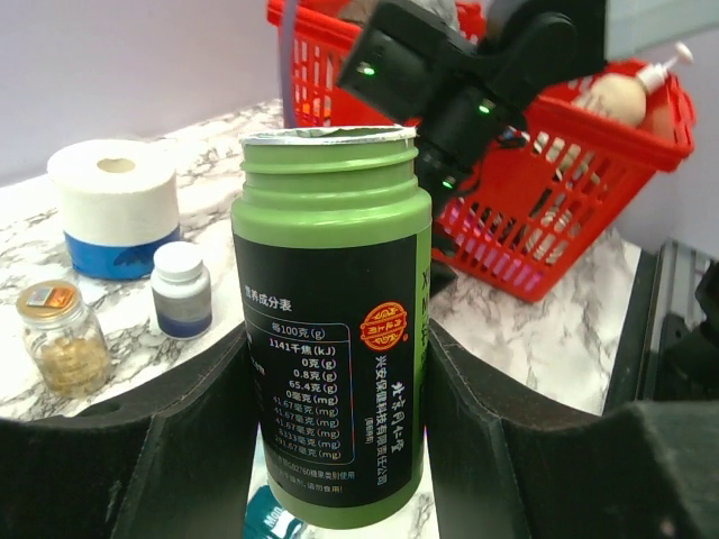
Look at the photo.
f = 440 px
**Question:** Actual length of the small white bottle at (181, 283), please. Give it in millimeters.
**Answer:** 92 mm

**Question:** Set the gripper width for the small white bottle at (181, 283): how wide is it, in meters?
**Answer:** 0.048 m

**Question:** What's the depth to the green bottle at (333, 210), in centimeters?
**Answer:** 8.9 cm

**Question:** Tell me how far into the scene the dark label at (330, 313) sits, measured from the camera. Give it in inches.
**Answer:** 3.7 in

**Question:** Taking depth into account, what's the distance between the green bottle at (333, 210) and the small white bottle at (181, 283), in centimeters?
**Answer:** 32.2 cm

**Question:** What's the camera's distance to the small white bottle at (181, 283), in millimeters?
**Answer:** 374 mm

